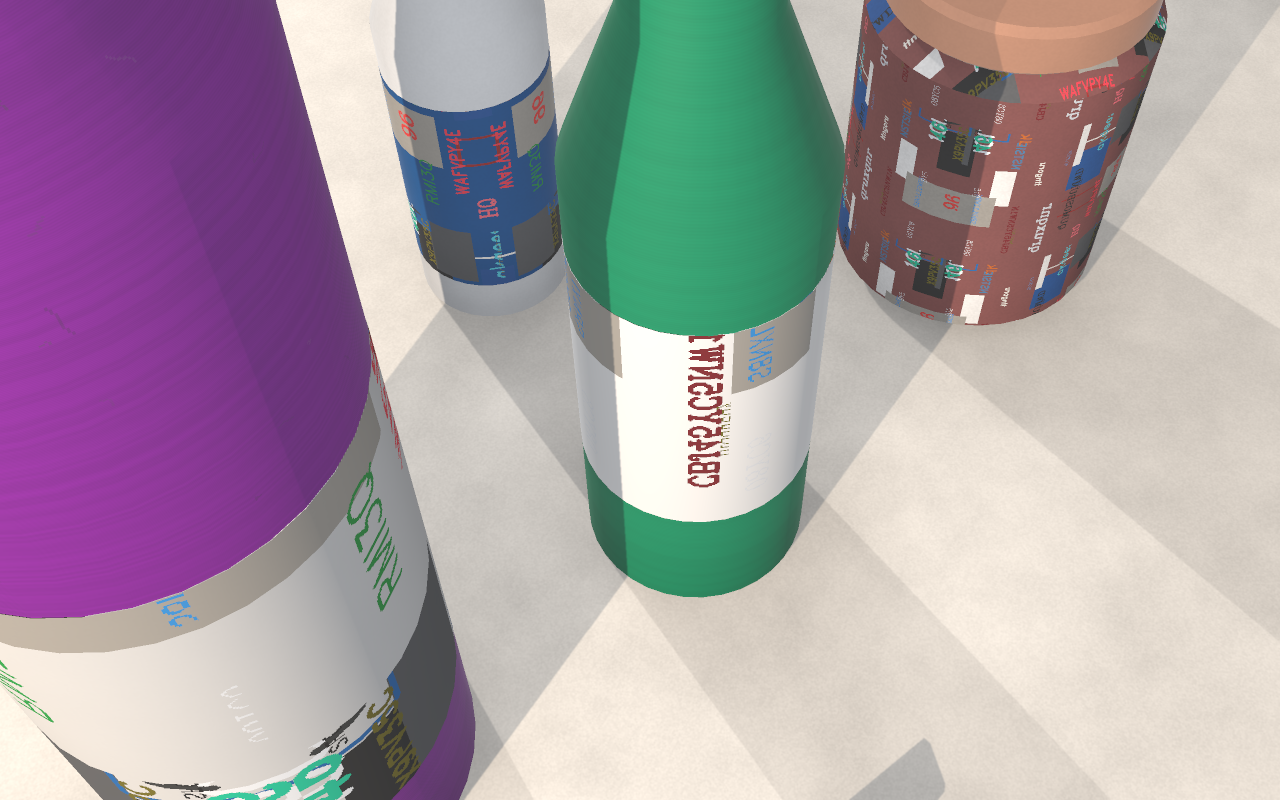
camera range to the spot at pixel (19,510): 8 inches
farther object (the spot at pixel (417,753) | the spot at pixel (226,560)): The spot at pixel (417,753)
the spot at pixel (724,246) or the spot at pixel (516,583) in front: The spot at pixel (724,246)
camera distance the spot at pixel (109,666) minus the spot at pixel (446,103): -6 inches
